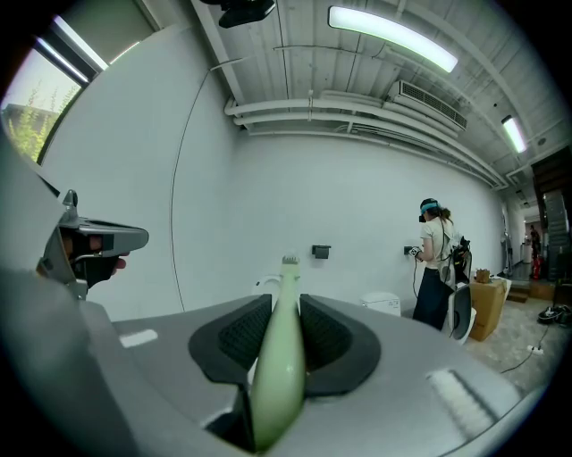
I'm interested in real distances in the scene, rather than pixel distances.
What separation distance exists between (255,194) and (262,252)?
26.42 inches

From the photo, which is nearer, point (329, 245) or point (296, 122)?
point (329, 245)

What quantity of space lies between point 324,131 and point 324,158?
402mm

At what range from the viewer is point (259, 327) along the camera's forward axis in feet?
0.279

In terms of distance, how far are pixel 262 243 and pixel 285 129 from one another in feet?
4.941

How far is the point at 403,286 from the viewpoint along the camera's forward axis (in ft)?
3.962

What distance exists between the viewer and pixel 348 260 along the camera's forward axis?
1323 millimetres

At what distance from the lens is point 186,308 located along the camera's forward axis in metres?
0.869

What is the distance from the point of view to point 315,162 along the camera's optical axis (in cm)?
152.2

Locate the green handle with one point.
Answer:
(278, 358)

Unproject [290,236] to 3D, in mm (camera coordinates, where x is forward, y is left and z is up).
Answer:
(1415, -55, -82)

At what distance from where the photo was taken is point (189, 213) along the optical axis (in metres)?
0.978

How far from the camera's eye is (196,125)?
2.885 ft

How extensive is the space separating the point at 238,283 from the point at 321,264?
3.019ft

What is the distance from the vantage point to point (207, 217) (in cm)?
122.0

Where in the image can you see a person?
(434, 260)

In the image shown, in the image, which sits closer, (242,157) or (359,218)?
(359,218)

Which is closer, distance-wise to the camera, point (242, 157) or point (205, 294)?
point (205, 294)

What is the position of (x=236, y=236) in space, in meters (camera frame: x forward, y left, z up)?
(1.467, 0.555, -0.087)
